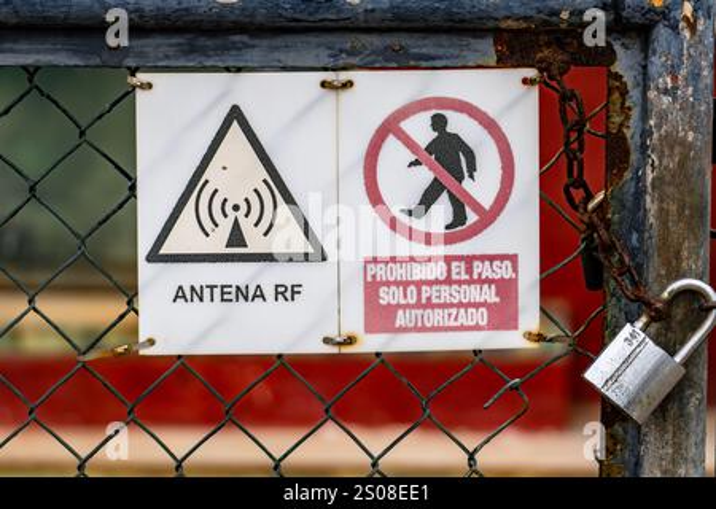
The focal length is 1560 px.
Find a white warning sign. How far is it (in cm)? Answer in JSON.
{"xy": [236, 213], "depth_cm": 116.6}
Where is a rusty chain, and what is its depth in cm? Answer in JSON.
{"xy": [587, 199], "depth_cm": 116.5}
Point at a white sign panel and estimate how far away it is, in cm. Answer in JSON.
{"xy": [338, 210], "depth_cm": 116.7}
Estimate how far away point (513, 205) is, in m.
1.176
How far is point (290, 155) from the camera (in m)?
1.163
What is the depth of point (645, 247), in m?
1.160
